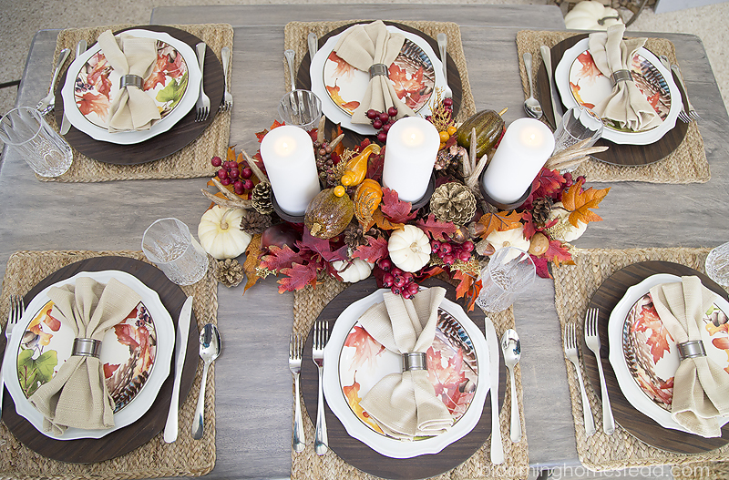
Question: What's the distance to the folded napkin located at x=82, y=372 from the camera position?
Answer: roughly 30.6 in

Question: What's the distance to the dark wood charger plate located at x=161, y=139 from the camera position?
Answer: roughly 38.6 in

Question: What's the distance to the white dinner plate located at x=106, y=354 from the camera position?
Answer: roughly 31.9 in

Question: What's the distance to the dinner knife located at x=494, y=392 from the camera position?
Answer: roughly 31.9 in

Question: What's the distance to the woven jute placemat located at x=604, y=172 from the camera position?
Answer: roughly 39.0 in

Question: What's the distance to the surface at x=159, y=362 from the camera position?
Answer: roughly 32.0 in

